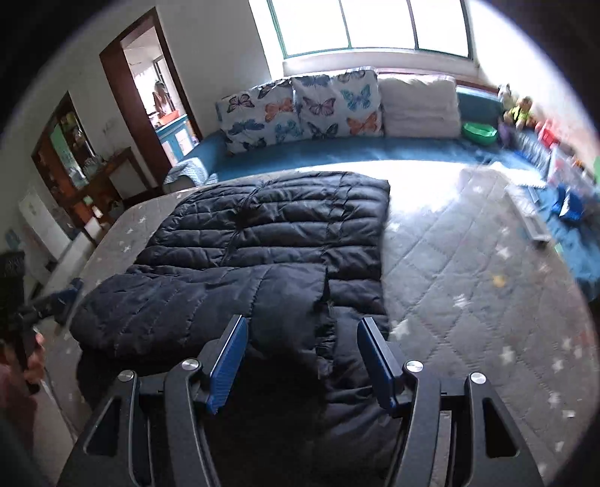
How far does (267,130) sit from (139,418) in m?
1.492

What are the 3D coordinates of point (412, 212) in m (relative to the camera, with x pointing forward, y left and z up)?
(0.304, -0.158, 0.064)

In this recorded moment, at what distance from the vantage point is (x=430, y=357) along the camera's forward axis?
0.172m

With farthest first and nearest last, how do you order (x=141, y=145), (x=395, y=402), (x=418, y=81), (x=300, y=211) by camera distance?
(x=141, y=145) → (x=418, y=81) → (x=300, y=211) → (x=395, y=402)

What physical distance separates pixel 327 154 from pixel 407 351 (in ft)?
3.611

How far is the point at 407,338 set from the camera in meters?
0.192

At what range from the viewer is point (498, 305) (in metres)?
0.181

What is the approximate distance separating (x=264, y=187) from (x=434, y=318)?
0.327 metres

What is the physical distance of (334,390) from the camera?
13.5cm

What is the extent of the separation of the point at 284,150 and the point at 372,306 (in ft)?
4.059

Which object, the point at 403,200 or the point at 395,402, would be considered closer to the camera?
the point at 395,402

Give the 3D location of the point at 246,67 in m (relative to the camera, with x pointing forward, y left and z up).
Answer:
(1.133, 0.392, 1.285)

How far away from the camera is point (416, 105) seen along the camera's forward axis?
99.3 cm

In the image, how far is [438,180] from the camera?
0.346 m

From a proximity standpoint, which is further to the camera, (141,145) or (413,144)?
(141,145)

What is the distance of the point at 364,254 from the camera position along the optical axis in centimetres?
23.3

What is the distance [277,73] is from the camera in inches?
51.04

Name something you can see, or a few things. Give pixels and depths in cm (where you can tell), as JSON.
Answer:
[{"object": "green bowl", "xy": [478, 133], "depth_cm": 90.1}, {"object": "doorway", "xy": [150, 101]}, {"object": "white pillow", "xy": [420, 105], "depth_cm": 98.3}, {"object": "folded sleeve", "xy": [195, 300]}]
